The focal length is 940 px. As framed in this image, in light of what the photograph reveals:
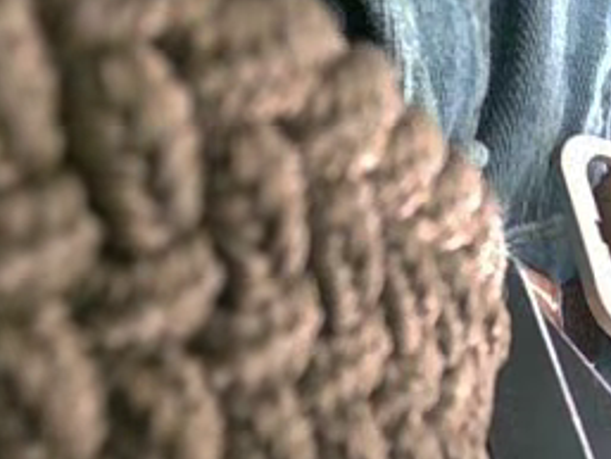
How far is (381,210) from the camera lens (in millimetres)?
59

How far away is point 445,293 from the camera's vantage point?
6.3cm

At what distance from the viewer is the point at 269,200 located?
0.178 feet

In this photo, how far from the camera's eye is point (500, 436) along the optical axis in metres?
0.07

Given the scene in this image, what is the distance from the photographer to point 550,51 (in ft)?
0.43

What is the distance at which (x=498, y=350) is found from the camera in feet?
0.22

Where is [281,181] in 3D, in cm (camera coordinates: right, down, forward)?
(-0.1, -0.3, 5.5)

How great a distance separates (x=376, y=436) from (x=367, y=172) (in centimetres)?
1.6

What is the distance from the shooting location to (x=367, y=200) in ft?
0.19

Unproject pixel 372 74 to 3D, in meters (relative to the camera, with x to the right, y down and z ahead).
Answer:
(0.004, -0.010, 0.059)

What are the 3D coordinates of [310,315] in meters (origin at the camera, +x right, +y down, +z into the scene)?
(0.000, 0.005, 0.055)

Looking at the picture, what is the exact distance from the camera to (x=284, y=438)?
5.4 centimetres

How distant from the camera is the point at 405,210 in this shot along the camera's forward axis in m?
0.06
